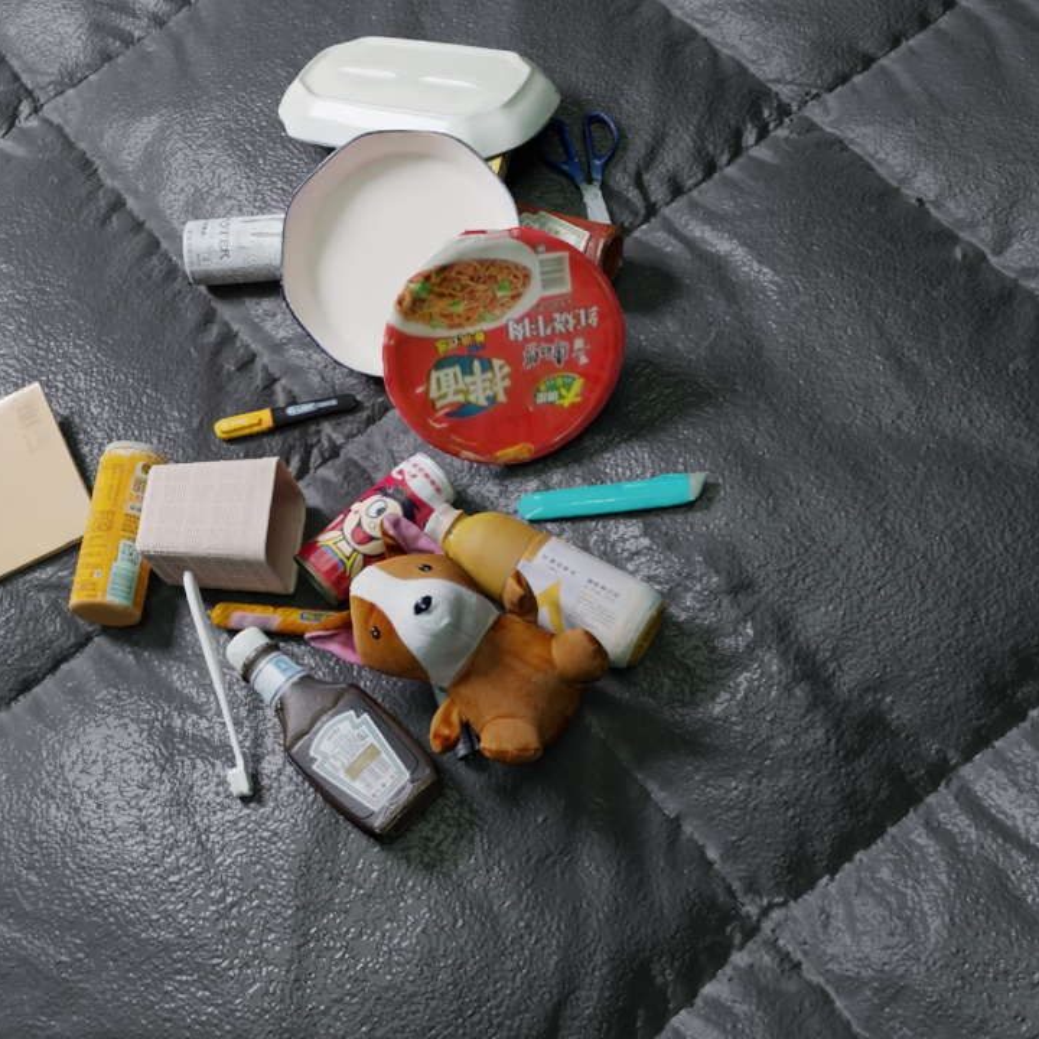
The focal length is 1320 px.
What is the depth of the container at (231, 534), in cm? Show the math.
Opposite edges: (138, 526), (304, 526)
Real size ≈ 13.3 cm
Size in pixels = 304 - 138 = 166 px
Depth = focal length · real size / size in pixels = 1320 · 13.3 / 166 = 105.8 cm
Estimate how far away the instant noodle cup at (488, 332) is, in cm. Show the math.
Opposite edges: (382, 346), (624, 346)
Real size ≈ 19.4 cm
Size in pixels = 624 - 382 = 242 px
Depth = focal length · real size / size in pixels = 1320 · 19.4 / 242 = 105.8 cm
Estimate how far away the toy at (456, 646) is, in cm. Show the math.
Opposite edges: (364, 569), (560, 736)
Real size ≈ 18.7 cm
Size in pixels = √((560 - 364)² + (736 - 569)²) = 257 px
Depth = focal length · real size / size in pixels = 1320 · 18.7 / 257 = 96.0 cm
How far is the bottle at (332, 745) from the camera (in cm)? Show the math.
Opposite edges: (235, 634), (413, 813)
Real size ≈ 19.1 cm
Size in pixels = √((413 - 235)² + (813 - 634)²) = 252 px
Depth = focal length · real size / size in pixels = 1320 · 19.1 / 252 = 100.0 cm
